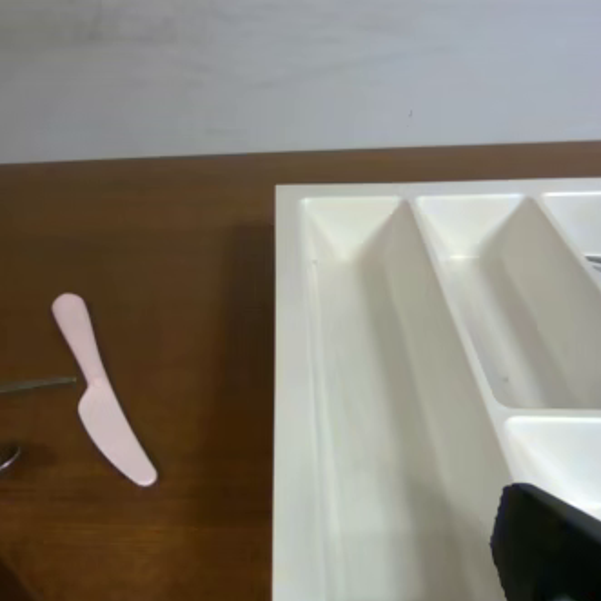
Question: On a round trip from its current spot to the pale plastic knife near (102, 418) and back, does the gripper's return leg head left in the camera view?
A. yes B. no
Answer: B. no

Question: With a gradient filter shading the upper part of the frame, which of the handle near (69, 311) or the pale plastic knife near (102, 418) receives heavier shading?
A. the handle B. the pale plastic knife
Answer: A. the handle

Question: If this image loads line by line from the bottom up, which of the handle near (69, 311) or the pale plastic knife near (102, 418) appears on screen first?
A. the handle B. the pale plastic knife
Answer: B. the pale plastic knife

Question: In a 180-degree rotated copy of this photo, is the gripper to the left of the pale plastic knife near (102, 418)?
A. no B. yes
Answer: B. yes

